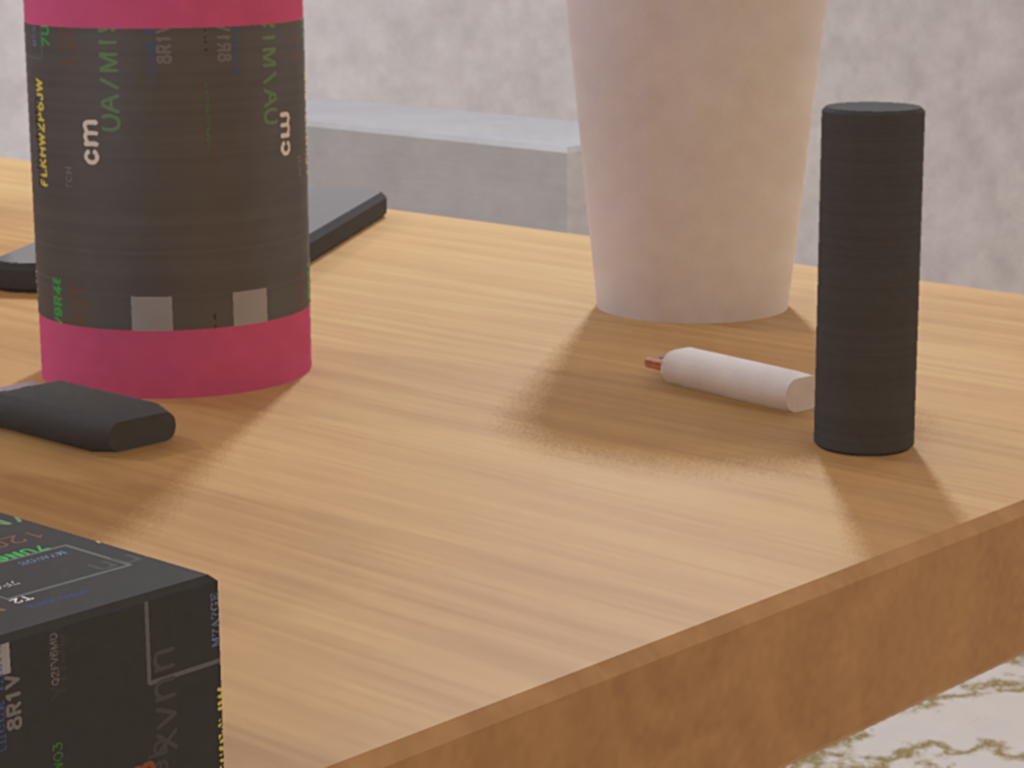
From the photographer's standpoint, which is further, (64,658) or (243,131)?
(243,131)

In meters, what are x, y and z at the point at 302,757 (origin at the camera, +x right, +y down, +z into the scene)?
(-0.027, 0.048, 0.302)

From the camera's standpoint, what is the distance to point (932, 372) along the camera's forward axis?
52.8cm

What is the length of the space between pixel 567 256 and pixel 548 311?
0.283ft

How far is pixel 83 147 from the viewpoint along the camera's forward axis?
0.497 meters

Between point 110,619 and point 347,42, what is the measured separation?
3.039m

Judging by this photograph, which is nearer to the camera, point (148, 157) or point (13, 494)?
point (13, 494)

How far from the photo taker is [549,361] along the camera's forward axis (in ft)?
1.776

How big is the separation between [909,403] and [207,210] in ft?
0.507

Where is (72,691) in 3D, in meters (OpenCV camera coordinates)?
(-0.050, 0.035, 0.266)

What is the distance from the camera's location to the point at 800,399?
1.606 feet

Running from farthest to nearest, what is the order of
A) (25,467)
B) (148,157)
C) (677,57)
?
(677,57)
(148,157)
(25,467)

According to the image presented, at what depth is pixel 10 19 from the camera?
305.9cm

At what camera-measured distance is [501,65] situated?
3364 millimetres

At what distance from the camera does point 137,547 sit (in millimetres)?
395

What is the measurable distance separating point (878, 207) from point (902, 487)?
0.054 meters

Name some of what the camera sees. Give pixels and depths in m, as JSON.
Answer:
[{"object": "cylinder", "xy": [868, 277], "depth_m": 0.445}]

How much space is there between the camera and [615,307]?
1.951 ft
